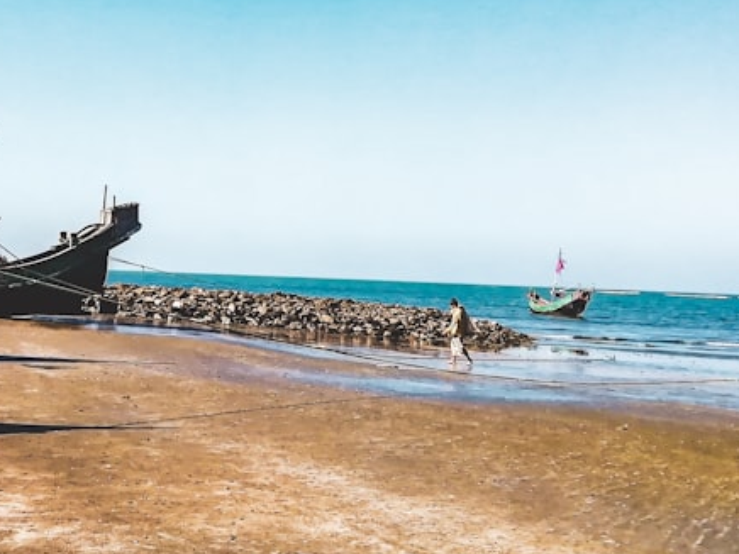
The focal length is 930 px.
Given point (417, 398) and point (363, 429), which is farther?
point (417, 398)

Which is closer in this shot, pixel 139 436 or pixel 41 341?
pixel 139 436

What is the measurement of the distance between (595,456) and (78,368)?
43.5ft

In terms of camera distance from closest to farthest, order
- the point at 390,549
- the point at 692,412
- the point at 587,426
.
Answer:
the point at 390,549, the point at 587,426, the point at 692,412

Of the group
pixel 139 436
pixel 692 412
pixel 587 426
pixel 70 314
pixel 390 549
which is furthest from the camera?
pixel 70 314

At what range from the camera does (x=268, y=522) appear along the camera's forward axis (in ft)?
33.6

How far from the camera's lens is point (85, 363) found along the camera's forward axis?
2484cm

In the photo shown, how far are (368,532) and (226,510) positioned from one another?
160 cm

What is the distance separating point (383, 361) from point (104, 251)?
15.5 metres

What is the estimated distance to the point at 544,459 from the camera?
15525mm

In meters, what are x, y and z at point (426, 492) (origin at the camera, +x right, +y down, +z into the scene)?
(0.66, 2.77, 12.59)

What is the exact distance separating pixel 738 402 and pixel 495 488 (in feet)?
50.6

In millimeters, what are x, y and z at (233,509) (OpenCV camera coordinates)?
(-1582, 2623, 10659)

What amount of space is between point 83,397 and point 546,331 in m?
52.3

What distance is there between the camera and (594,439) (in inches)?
699

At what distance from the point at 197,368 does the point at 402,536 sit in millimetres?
16051

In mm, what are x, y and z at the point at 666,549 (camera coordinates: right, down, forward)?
(3123, 2917, 10954)

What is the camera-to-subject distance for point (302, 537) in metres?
9.80

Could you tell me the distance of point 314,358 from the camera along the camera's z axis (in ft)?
105

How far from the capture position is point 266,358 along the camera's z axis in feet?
99.9

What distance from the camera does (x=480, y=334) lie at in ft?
166

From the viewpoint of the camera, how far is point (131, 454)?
1312 centimetres

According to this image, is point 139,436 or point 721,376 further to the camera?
point 721,376
